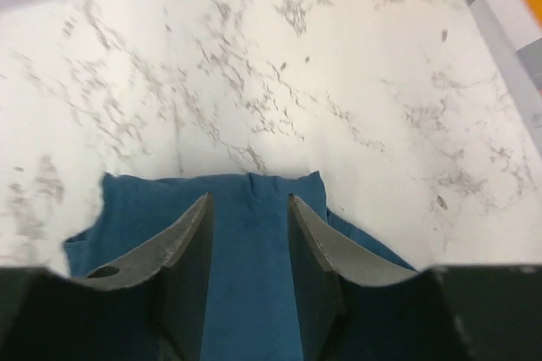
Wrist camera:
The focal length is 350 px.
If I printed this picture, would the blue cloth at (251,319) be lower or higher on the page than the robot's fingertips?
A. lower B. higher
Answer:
A. lower
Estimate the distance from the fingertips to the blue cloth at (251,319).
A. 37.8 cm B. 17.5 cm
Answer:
B. 17.5 cm
